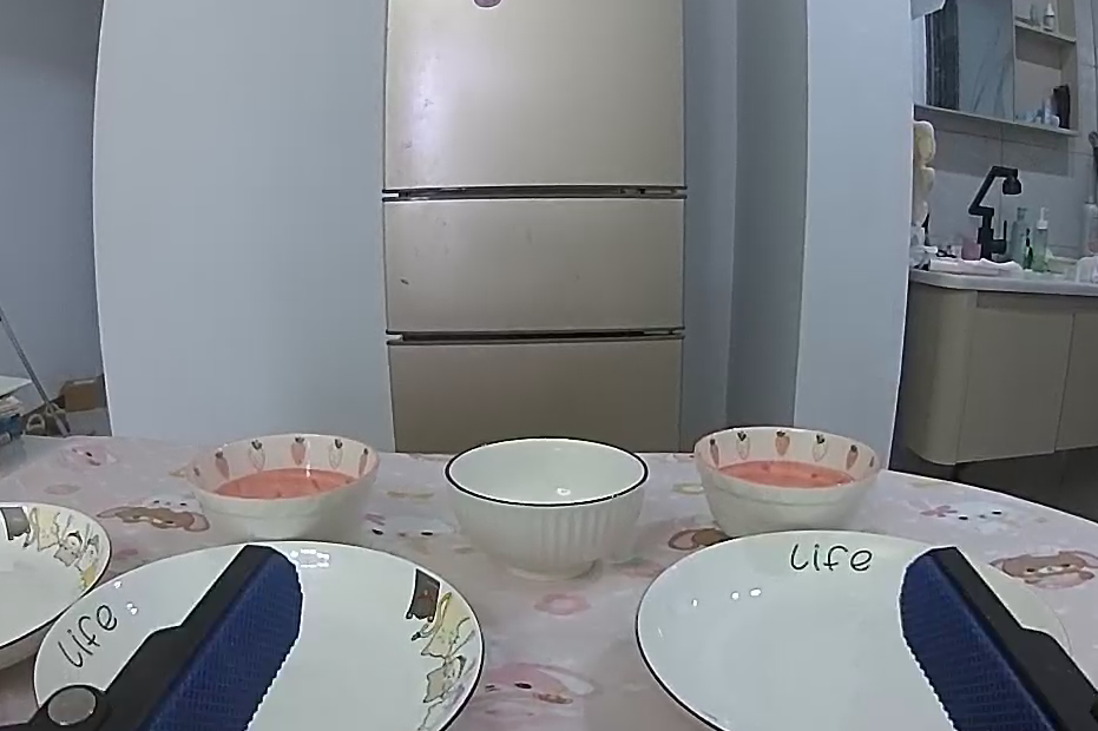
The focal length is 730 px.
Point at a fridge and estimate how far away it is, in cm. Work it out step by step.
Pixel: (533, 0)
Opposite edges: (386, 114), (682, 114)
Size in pixels = 682 - 386 = 296 px
Actual size ≈ 49.8 cm
Distance from the camera = focal length * actual size / size in pixels = 730 * 49.8 / 296 = 122.8 cm
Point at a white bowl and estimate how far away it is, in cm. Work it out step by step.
Pixel: (553, 506)
Opposite edges: (454, 508), (639, 508)
Size in pixels = 639 - 454 = 185 px
Actual size ≈ 9.8 cm
Distance from the camera = focal length * actual size / size in pixels = 730 * 9.8 / 185 = 38.7 cm
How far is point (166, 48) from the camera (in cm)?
148.9
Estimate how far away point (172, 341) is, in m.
1.634
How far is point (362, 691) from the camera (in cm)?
27.1
